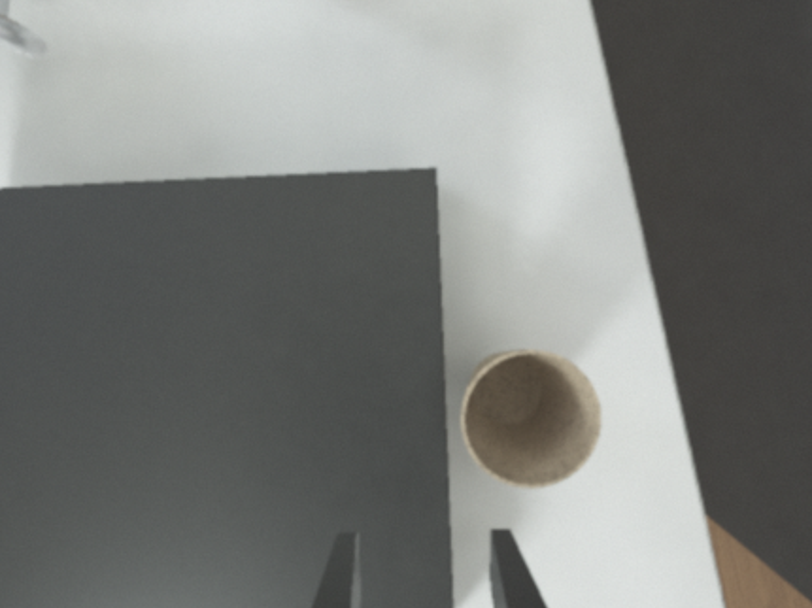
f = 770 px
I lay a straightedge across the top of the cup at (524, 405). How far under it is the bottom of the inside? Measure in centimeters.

7

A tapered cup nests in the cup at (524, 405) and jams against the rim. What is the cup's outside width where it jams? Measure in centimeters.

5

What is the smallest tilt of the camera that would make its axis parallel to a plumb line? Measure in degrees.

3

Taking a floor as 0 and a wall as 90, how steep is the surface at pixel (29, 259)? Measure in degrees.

0

